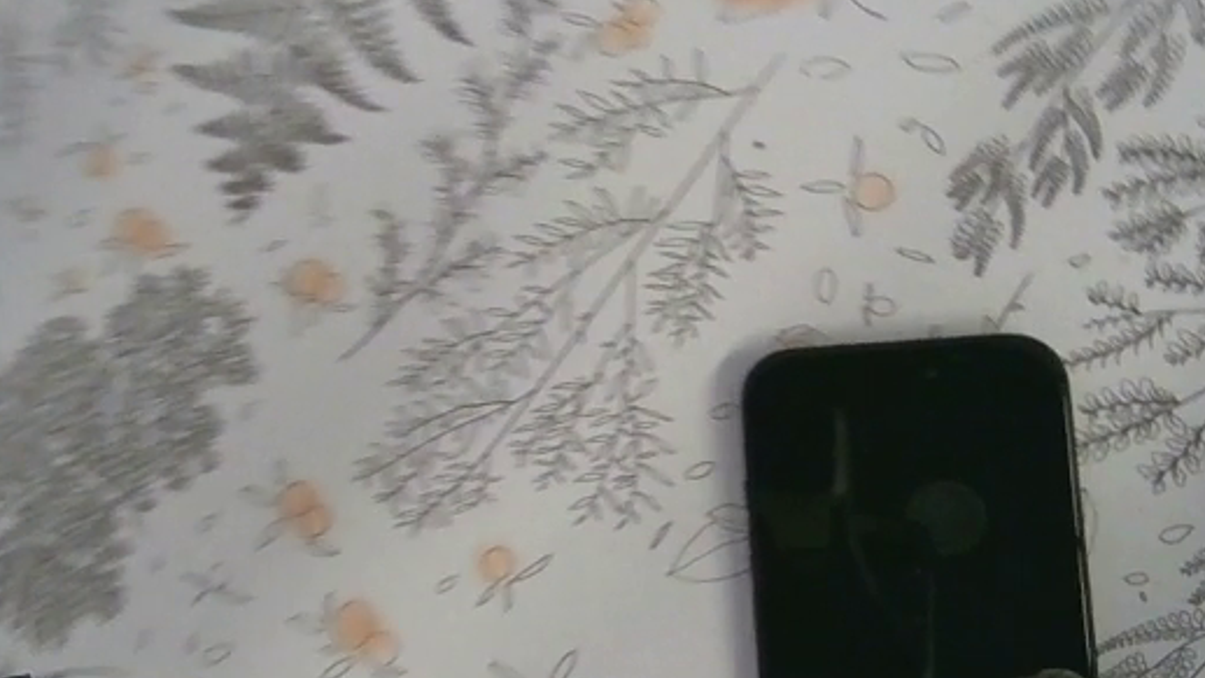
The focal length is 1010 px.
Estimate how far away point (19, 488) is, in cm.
29.8
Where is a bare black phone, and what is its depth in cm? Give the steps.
Position in the image: (914, 613)
Endpoints: (757, 648), (1094, 623)
Span in the image = √((1094 - 757)² + (648 - 623)²) = 338 px
Actual span ≈ 7.2 cm
Depth = focal length × actual span / span in the image = 1010 × 7.2 / 338 = 21.5 cm
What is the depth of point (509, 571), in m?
0.259
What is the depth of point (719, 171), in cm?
25.6
